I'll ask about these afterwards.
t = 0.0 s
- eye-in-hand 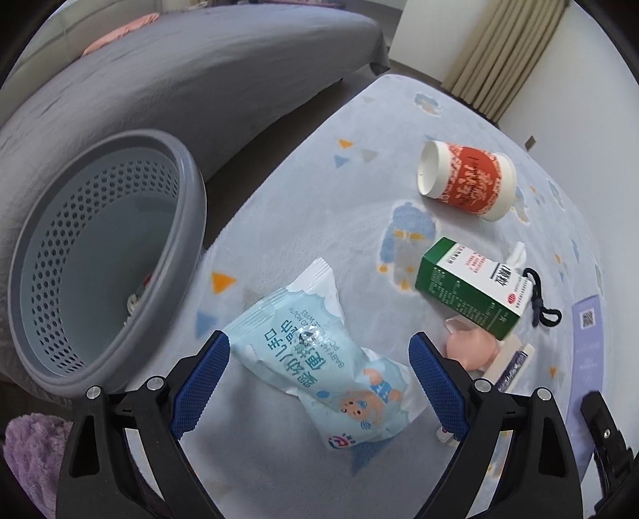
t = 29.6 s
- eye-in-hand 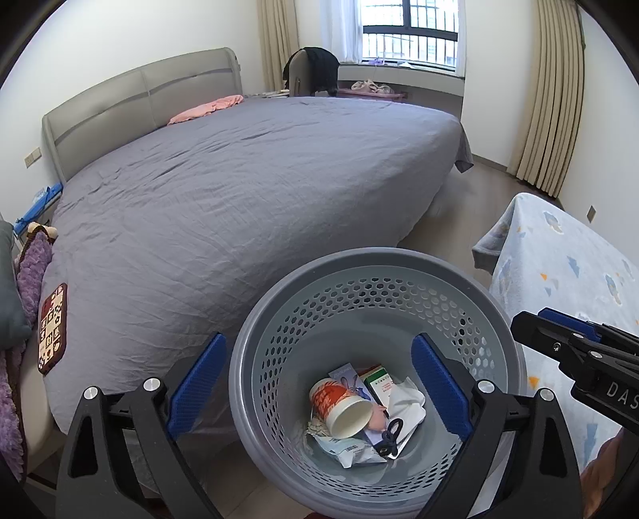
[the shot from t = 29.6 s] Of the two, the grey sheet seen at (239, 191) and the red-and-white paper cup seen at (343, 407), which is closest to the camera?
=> The red-and-white paper cup
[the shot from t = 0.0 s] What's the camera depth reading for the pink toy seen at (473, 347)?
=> 5.0 inches
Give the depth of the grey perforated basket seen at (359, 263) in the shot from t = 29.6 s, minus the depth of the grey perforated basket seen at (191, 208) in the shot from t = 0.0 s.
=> 4.9 inches
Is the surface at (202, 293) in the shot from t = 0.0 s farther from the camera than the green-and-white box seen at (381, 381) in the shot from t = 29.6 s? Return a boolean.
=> False
